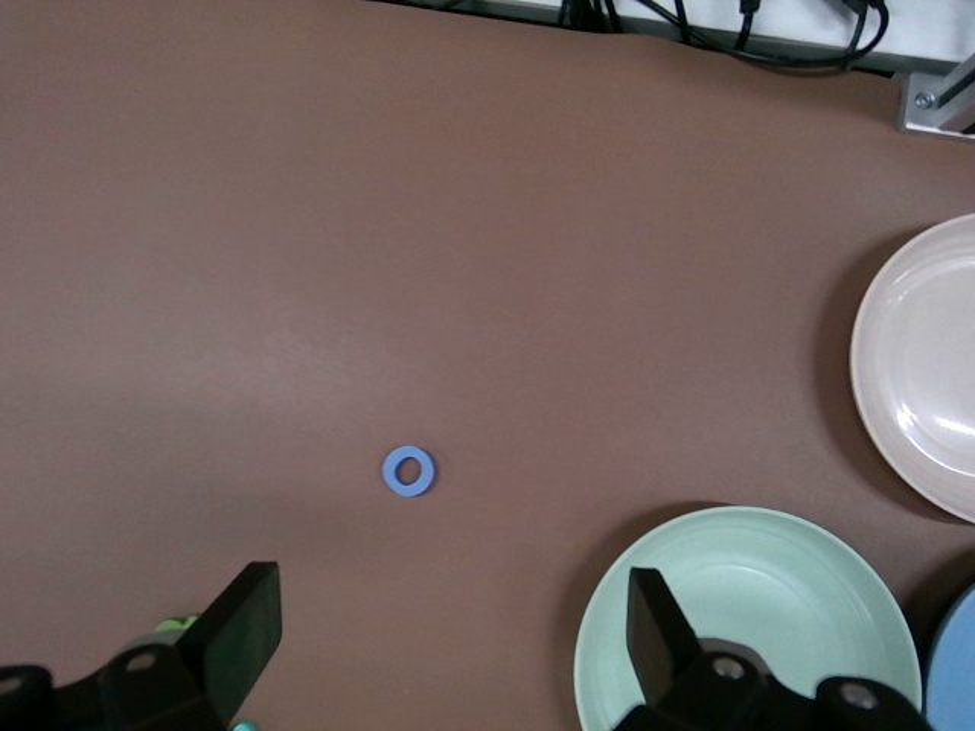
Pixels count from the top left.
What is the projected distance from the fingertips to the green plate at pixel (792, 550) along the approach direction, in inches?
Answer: 7.5 in
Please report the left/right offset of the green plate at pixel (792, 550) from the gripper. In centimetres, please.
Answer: 19.4 cm to the right
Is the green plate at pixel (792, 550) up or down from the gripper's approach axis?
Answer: down
